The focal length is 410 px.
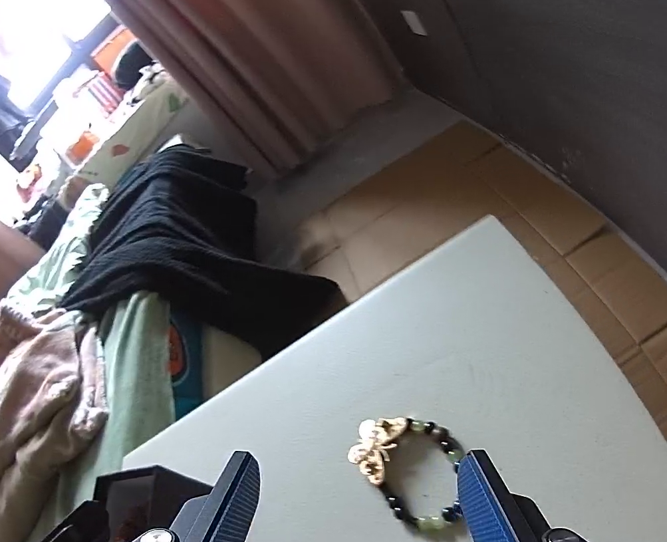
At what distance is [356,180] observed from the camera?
4.432ft

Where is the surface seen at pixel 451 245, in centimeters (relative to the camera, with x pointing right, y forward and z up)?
(8.6, 29.5, 2.1)

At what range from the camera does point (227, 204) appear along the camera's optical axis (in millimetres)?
1139

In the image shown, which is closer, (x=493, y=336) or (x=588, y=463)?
(x=588, y=463)

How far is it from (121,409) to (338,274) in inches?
27.93

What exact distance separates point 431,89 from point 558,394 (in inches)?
56.06

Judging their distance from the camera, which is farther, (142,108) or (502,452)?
(142,108)

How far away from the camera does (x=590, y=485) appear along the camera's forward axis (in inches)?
5.72

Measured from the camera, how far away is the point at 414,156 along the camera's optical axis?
4.105 feet

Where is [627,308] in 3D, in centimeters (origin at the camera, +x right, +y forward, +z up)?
(51.5, 58.8, -4.1)

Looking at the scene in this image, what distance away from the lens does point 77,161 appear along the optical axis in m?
1.599

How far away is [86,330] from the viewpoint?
2.052ft

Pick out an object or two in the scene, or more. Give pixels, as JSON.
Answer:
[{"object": "beaded bracelet", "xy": [420, 477]}]

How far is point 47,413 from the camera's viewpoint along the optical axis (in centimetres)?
45.7

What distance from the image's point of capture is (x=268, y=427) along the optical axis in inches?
11.41

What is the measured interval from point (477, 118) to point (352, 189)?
465 mm

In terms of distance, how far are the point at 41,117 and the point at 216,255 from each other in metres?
1.353

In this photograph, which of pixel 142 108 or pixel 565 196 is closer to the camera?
pixel 565 196
